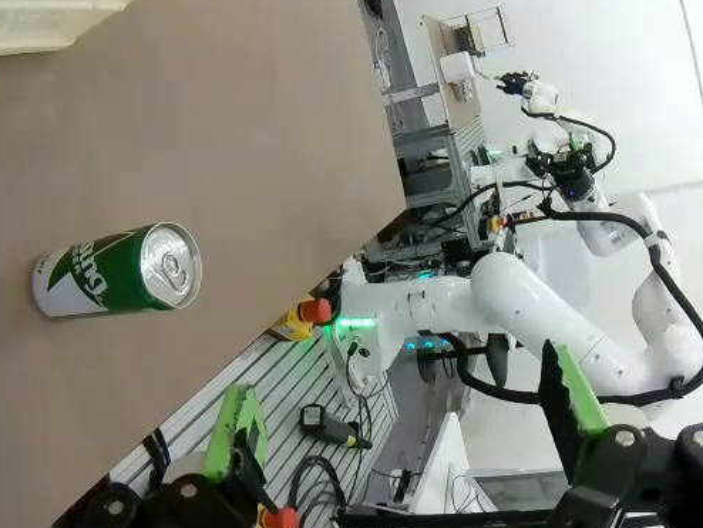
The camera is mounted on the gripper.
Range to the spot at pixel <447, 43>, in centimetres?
Roughly 257.9 cm from the viewpoint.
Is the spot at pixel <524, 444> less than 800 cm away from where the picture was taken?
Yes.
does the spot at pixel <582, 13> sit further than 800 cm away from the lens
No.
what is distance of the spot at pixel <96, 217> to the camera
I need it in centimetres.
39.1 cm from the camera.
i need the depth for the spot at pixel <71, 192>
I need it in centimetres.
It's roughly 36.9 cm from the lens.
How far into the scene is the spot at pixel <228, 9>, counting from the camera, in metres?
About 0.586 m.
